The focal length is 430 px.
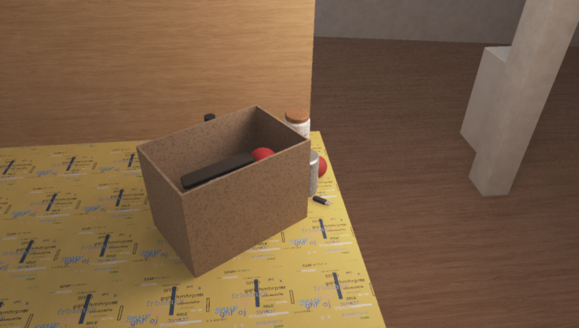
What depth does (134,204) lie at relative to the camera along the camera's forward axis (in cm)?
105.2

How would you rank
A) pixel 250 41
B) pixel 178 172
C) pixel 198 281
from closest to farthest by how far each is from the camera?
pixel 198 281 → pixel 178 172 → pixel 250 41

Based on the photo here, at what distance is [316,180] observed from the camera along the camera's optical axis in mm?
1064

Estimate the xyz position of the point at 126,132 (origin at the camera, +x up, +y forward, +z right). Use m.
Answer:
(0.112, 1.534, -0.587)

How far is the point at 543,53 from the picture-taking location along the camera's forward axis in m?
1.705

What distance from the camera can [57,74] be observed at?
54.35 inches

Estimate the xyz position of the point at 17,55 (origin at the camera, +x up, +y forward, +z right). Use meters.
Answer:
(0.340, 1.329, -0.850)

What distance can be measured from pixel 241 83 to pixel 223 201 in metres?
0.749

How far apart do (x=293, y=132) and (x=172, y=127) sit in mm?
757

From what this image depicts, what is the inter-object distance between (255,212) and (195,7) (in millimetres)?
751

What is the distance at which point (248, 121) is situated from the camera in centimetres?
102.4

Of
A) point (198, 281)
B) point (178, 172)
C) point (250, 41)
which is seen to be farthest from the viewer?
point (250, 41)

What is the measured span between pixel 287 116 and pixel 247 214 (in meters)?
0.334

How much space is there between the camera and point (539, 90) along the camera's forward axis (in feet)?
5.924

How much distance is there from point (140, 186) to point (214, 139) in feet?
0.899

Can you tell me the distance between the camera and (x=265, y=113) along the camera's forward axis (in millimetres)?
993

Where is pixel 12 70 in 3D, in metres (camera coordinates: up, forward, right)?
(0.297, 1.356, -0.882)

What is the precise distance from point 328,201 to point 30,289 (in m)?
0.666

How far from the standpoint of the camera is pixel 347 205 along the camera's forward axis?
2.073m

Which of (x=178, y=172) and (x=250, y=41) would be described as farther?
(x=250, y=41)

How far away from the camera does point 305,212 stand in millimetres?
1009

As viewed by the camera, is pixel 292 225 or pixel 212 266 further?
pixel 292 225

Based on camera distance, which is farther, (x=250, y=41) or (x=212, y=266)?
(x=250, y=41)
